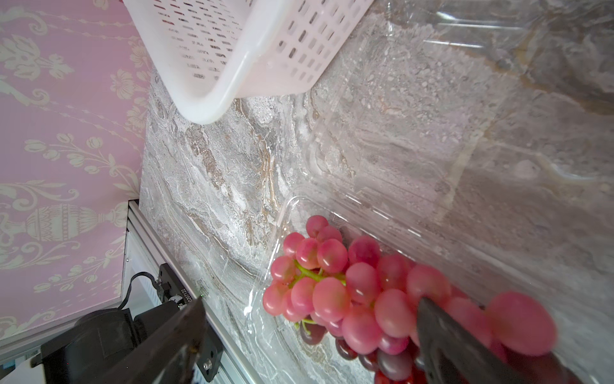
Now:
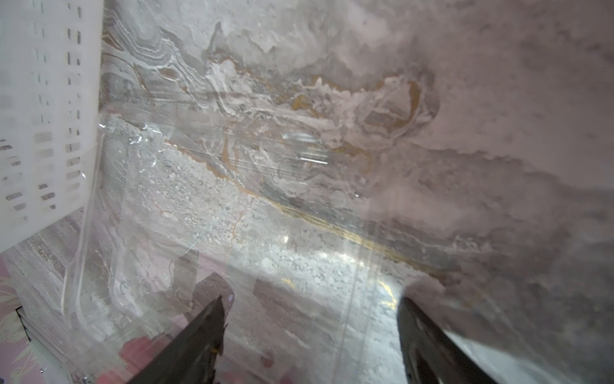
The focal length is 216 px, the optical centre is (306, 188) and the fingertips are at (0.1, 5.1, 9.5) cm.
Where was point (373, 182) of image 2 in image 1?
out of view
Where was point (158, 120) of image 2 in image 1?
[436, 20]
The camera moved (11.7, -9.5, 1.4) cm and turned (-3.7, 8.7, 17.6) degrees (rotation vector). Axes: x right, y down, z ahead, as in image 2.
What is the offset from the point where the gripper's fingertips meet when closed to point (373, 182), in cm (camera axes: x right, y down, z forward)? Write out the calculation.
Same point in image 1: out of view, so can't triangulate
Estimated depth ~ 8.9 cm
Right of the camera = (x - centre x) * depth / focal length = (373 - 306) * 8.9 / 216 = 2.8 cm
Down from the camera = (y - centre y) * depth / focal length = (182 - 188) * 8.9 / 216 = -0.2 cm
From the fingertips = (right, down, depth) - fingertips = (2.8, -0.2, 8.9) - (0.1, 5.1, 9.5) = (2.7, -5.3, -0.6) cm
Between the fingers? no
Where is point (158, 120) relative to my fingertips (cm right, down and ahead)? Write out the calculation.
Same point in image 1: (436, 20)
Lens distortion: small
Without the rotation = (436, 20) rotated by (3.7, -8.7, -17.6) degrees = (344, -20)
Shift in x = 344 - 158 = 186 px
Pixels from centre = 344 - 306 = 38 px
Depth = (focal length * move right - pixels from centre * move ahead) / shift = (216 * 11.7 - 38 * 1.4) / 186 = (2527.2 - 53.2) / 186 = 2474 / 186 = 13.3 cm
Right of the camera ~ -9.2 cm
Down from the camera ~ -3.9 cm
From the fingertips = (right, down, depth) - fingertips = (-9.2, -3.9, 13.3) - (0.1, 5.1, 9.5) = (-9.3, -9.0, 3.8) cm
Between the fingers? no
